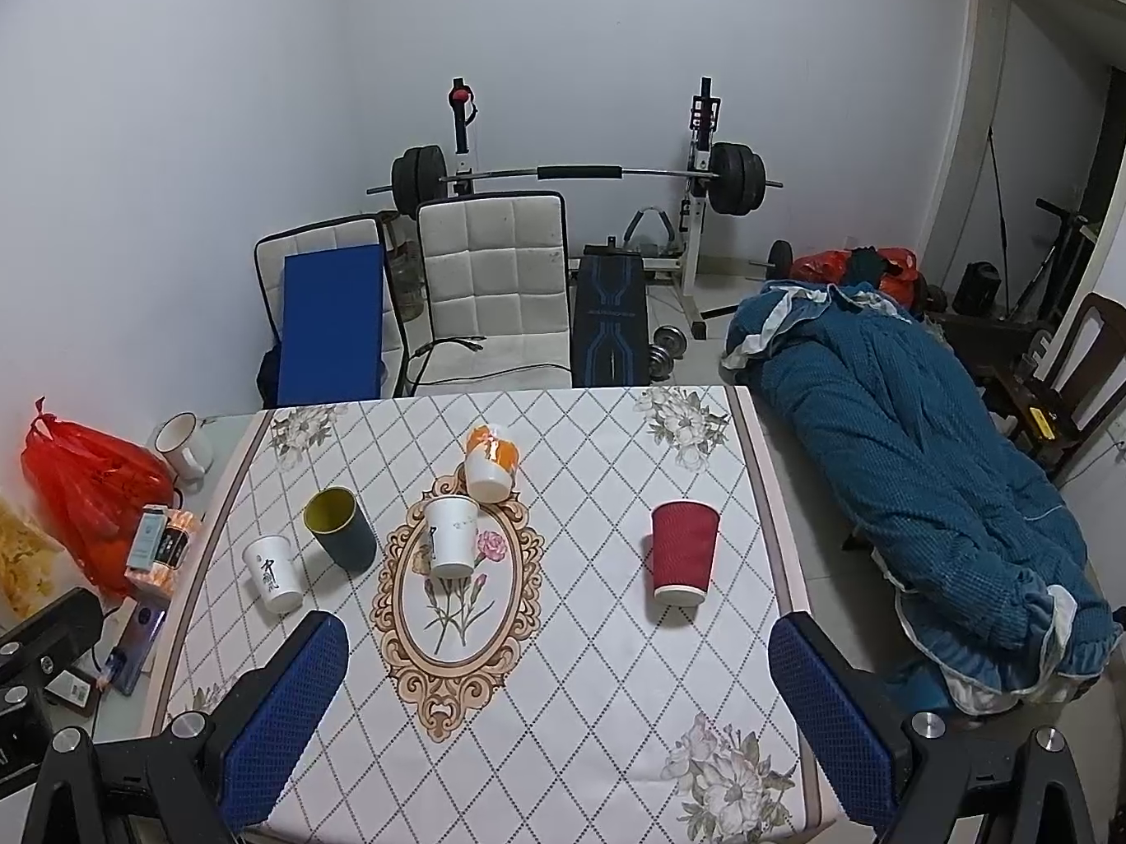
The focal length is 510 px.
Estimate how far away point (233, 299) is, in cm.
107.6
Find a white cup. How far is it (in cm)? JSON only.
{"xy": [271, 558], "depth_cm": 55.8}
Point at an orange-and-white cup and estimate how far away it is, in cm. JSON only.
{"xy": [490, 451], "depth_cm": 64.8}
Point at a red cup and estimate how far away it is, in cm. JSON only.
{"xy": [682, 526], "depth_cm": 56.3}
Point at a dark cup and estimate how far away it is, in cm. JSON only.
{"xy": [335, 518], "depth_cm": 58.4}
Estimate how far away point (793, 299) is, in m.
1.583
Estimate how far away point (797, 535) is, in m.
1.441
